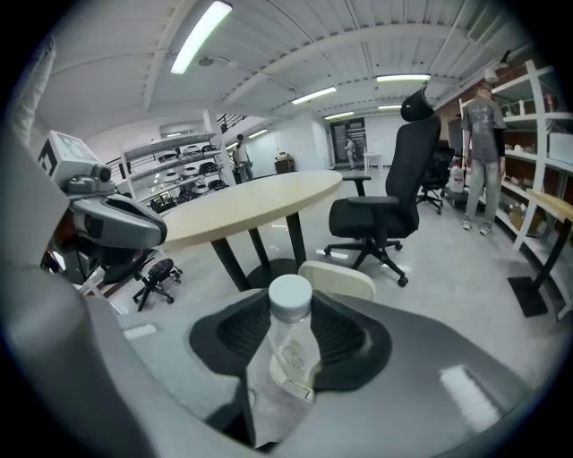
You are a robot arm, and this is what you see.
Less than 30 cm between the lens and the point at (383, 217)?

nope

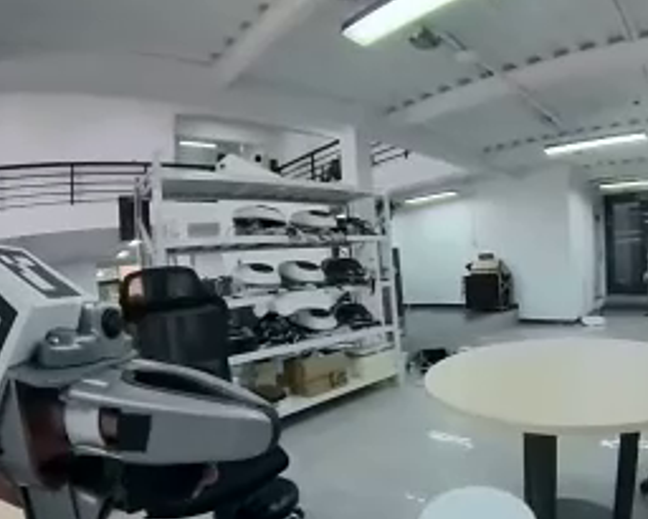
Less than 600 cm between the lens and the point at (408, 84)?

yep

